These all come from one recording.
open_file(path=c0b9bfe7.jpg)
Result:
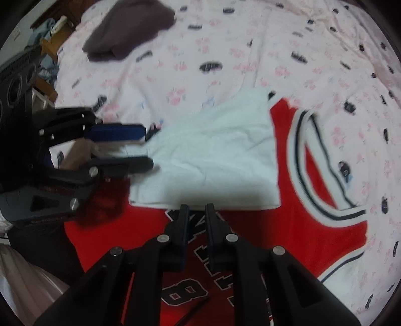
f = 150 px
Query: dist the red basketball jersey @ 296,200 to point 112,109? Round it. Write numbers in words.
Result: Twenty-five centimetres.
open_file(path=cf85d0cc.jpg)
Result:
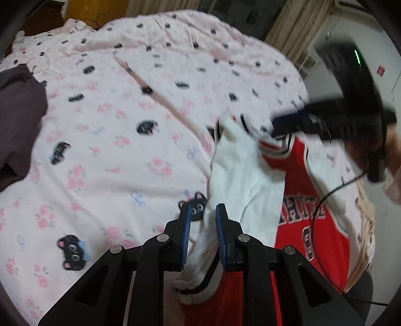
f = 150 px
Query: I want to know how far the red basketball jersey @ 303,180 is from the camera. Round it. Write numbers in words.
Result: Twenty-two centimetres.
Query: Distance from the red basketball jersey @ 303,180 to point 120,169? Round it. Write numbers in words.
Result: Twenty-seven centimetres.
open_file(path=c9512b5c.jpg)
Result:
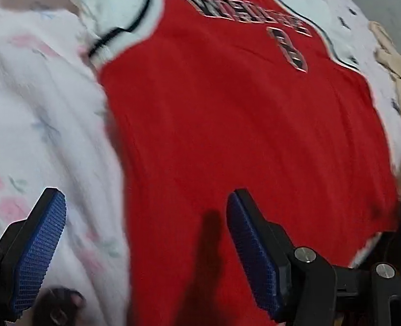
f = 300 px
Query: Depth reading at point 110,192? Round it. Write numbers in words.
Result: Thirteen centimetres.
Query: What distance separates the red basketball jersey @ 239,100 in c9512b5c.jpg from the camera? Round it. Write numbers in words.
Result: Nineteen centimetres.
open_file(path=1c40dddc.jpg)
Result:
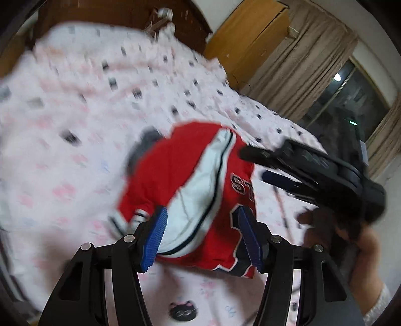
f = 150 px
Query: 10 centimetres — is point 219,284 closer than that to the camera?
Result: No.
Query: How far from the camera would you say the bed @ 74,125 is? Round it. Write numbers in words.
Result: Seventeen centimetres.
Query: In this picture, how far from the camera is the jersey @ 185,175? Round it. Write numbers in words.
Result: Sixteen centimetres.
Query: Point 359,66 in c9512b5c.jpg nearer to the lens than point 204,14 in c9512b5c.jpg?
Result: No.
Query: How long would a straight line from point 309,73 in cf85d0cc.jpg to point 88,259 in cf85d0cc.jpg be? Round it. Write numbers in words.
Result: Two hundred thirty-three centimetres.
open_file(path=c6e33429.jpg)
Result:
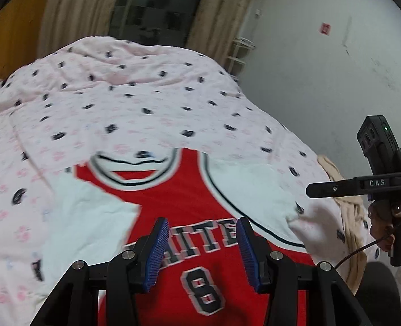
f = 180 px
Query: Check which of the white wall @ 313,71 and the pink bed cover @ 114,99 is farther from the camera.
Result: The white wall.
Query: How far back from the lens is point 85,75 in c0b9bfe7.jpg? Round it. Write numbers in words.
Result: Twenty-two centimetres.
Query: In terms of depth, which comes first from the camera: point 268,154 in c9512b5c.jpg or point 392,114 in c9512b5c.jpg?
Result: Point 268,154 in c9512b5c.jpg.
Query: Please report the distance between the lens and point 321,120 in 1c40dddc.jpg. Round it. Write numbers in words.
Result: One hundred forty-four centimetres.
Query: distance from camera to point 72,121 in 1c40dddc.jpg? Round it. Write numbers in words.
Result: Sixteen centimetres.
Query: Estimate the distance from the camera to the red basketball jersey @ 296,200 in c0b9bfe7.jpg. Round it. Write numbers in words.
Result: Twelve centimetres.
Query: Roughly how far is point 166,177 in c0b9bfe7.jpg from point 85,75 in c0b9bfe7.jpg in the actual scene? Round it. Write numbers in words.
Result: Thirty-one centimetres.
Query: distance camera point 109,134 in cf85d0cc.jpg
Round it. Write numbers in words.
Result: Seventeen centimetres.
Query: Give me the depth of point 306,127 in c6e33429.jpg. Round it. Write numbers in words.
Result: One hundred thirty centimetres.
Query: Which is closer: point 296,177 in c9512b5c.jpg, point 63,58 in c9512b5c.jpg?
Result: Point 63,58 in c9512b5c.jpg.
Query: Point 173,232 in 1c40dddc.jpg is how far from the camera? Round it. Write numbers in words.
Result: Twelve centimetres.
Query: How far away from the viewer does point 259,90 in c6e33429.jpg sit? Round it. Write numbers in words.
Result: One hundred seventy-seven centimetres.
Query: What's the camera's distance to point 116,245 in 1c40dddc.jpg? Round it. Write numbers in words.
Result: Seven centimetres.
